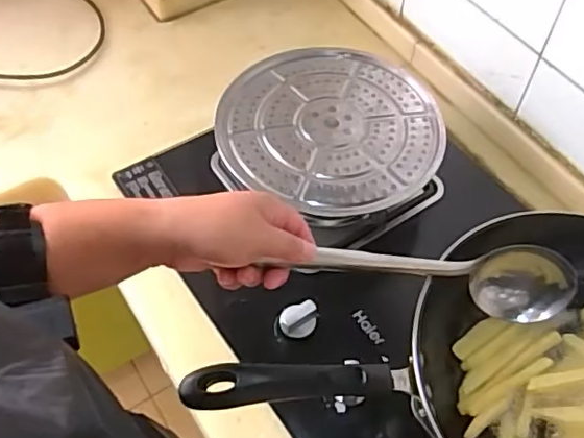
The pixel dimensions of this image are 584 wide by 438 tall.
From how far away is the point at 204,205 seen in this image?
1.406ft

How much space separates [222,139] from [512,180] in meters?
0.401

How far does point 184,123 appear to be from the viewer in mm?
883

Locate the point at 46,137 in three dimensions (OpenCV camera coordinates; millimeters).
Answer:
(-336, -112, 857)

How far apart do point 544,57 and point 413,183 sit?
9.67 inches

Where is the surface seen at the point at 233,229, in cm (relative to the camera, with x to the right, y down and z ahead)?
(-4.0, 0.8, 42.0)

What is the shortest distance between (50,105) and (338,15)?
1.577ft

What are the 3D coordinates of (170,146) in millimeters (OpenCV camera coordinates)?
(-167, -99, 854)

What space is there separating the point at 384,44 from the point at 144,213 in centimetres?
68.5

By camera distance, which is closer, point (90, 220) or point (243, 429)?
point (90, 220)

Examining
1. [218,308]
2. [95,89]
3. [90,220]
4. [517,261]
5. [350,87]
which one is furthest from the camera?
[95,89]

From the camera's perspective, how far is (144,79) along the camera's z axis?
92.9 cm

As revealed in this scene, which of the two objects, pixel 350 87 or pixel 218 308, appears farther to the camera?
pixel 350 87

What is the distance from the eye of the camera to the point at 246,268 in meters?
0.459

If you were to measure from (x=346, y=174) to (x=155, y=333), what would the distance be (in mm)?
282

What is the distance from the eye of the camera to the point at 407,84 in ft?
2.593

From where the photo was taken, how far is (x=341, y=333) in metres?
0.703

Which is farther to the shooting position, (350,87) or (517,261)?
(350,87)

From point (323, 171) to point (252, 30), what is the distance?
1.351 ft

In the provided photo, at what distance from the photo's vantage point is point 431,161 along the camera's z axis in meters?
0.717

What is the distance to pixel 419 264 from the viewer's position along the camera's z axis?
20.91 inches

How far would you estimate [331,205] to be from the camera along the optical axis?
680mm

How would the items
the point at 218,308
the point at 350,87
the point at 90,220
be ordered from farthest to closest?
the point at 350,87 → the point at 218,308 → the point at 90,220
